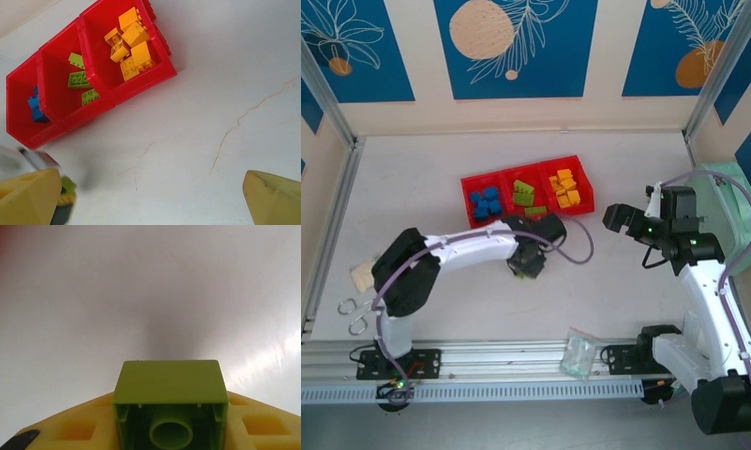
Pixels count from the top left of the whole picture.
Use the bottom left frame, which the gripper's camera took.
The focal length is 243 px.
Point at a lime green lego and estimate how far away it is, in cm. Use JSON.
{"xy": [171, 382], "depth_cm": 7.2}
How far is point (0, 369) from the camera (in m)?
0.154
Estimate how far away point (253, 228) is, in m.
0.119
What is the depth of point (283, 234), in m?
0.118
